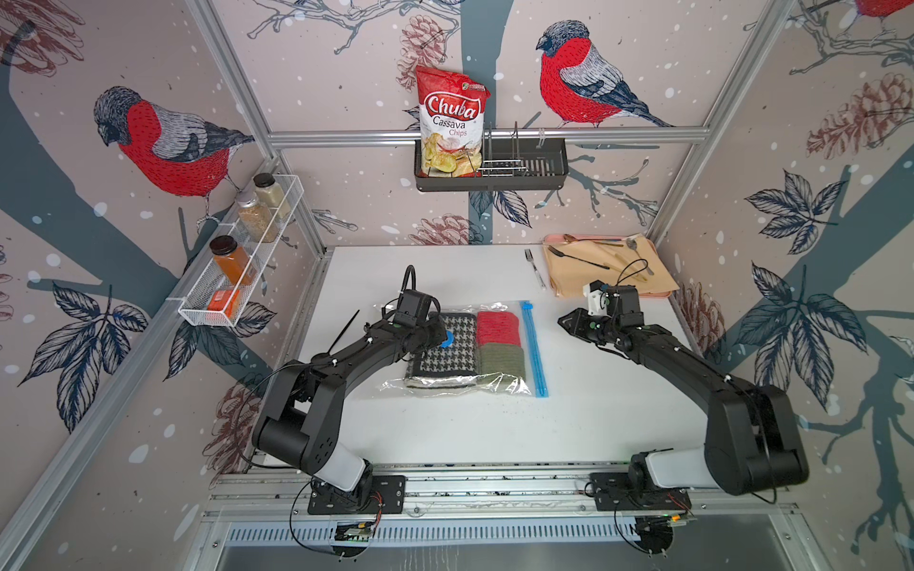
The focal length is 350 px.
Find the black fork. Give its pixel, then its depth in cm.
(600, 266), 117.4 cm
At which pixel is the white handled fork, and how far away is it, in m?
(542, 285), 1.114 m
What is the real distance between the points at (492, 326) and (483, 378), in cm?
15.6
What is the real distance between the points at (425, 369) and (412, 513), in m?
0.305
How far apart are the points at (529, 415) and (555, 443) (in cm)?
8.6
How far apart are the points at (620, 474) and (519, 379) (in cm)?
29.4
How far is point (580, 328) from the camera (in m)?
0.802
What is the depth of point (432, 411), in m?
0.869
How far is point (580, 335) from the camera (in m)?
0.802
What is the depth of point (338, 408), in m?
0.469
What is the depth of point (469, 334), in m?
0.965
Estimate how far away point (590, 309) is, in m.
0.815
